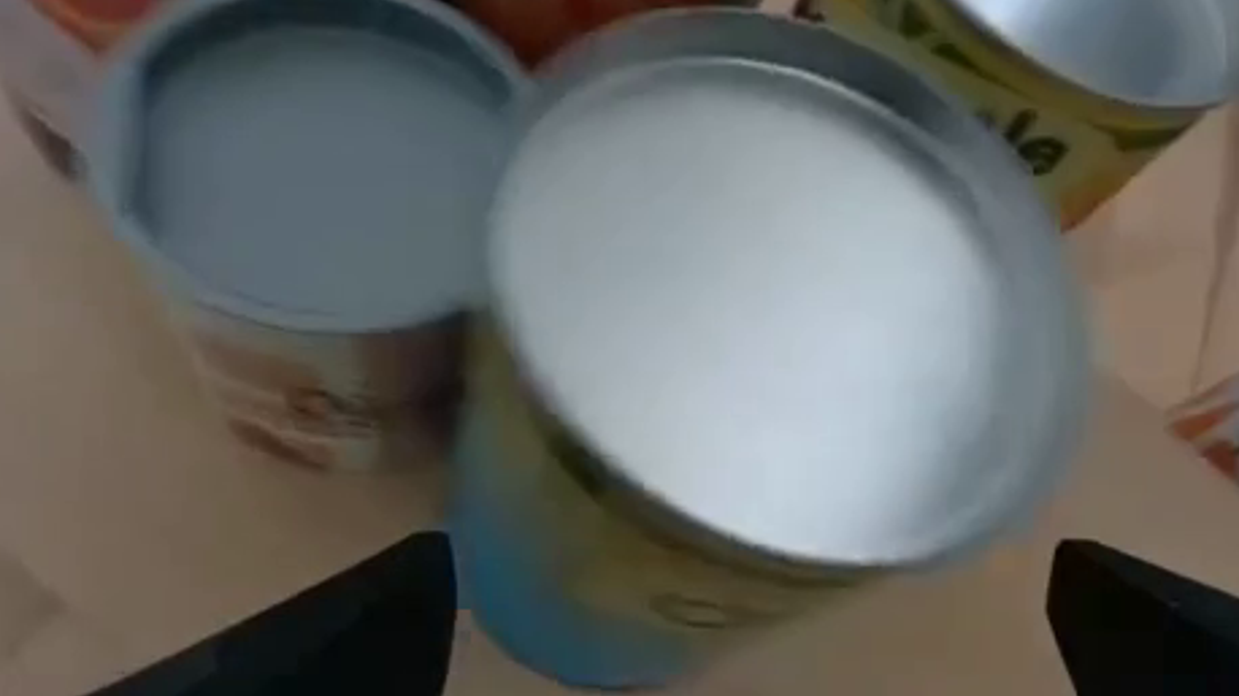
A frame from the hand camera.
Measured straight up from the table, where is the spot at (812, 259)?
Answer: 9.7 cm
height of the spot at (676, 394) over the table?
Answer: 9.7 cm
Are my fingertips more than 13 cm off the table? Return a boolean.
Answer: False
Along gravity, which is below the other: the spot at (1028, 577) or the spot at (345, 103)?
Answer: The spot at (1028, 577)
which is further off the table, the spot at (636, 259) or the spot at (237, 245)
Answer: The spot at (636, 259)
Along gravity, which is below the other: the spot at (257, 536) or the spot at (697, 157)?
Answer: The spot at (257, 536)
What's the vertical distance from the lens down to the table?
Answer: 16.4 cm
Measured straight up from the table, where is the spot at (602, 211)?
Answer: 9.7 cm
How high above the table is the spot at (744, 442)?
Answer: 9.7 cm
